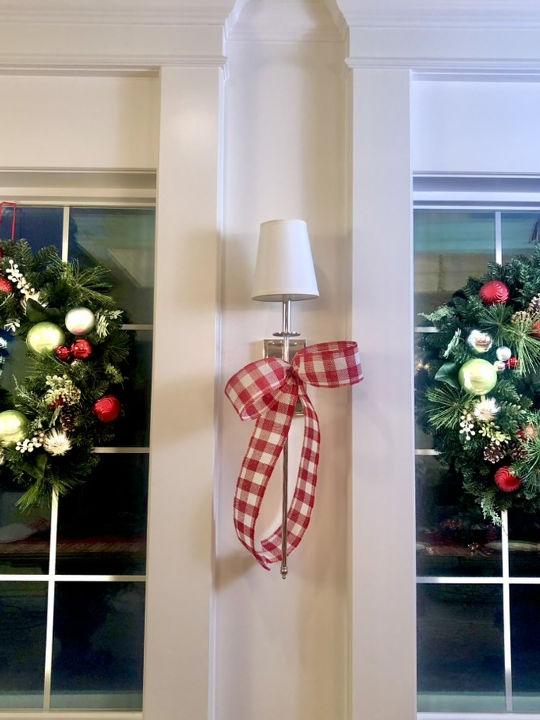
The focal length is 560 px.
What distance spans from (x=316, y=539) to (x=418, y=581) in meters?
0.31

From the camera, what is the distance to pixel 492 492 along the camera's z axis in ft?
4.52

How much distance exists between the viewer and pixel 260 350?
141 cm

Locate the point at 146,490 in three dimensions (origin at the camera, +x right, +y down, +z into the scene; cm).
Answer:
(-33, 35, 150)

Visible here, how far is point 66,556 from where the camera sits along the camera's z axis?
4.90ft

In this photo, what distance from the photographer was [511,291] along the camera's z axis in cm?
140

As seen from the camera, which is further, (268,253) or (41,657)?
(41,657)

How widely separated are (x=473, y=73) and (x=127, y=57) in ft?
2.84

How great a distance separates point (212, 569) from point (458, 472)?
666 millimetres

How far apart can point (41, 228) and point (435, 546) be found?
1.35m

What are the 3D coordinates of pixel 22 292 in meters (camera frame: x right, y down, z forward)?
(-0.62, -0.17, 1.42)

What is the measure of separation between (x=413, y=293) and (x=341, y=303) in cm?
18

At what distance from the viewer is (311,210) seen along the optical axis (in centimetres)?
143

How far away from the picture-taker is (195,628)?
1297 mm

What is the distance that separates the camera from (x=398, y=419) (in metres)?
1.33

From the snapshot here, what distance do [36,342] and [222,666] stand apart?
903 millimetres

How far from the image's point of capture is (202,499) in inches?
52.0

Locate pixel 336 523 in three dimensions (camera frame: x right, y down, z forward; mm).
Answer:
(165, 403, 1379)

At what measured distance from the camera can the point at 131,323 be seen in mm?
1501
